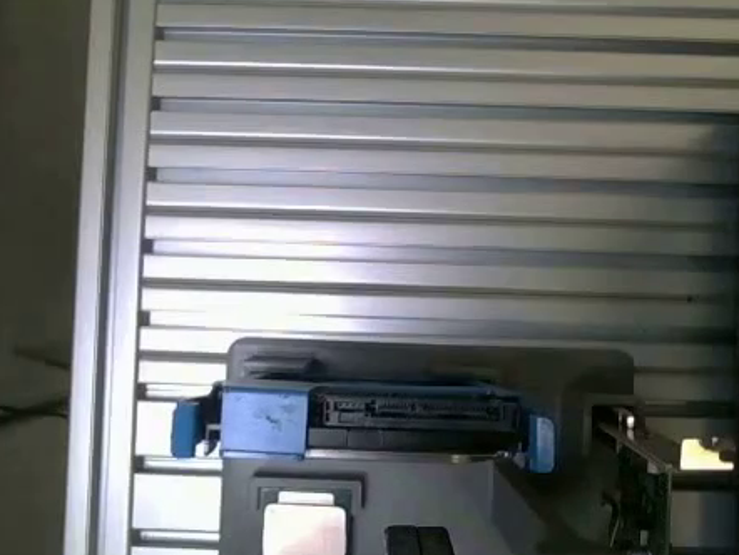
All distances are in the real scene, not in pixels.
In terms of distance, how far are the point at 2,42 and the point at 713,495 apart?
1385 mm

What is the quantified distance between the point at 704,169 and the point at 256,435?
0.297 meters

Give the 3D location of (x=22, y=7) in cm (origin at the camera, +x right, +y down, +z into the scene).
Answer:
(-66.5, -51.8, 125.8)

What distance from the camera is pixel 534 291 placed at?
36.2cm

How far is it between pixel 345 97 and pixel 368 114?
0.016 metres

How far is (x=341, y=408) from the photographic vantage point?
0.203 meters

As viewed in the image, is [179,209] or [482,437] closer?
[482,437]

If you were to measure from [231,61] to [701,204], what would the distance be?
0.898ft

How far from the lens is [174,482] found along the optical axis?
13.96 inches

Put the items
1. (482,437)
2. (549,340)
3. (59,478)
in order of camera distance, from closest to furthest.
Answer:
(482,437) < (549,340) < (59,478)

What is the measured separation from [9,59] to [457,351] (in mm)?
1243

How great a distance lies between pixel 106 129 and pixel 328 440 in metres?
0.254

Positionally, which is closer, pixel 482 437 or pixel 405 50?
pixel 482 437

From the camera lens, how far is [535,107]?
368 mm

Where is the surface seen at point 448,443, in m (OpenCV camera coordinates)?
(0.024, 0.051, 0.201)

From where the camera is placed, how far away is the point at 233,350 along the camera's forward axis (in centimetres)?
35.4

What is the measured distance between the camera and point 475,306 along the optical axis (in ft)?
1.186

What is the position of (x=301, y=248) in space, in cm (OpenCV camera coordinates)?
(-3.7, -1.6, 36.5)

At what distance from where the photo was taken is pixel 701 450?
0.227m

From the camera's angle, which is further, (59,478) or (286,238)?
(59,478)

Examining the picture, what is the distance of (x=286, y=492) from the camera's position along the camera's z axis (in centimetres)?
33.6

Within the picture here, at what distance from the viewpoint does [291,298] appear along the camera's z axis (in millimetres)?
362

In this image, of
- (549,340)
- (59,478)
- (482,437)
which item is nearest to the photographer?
(482,437)
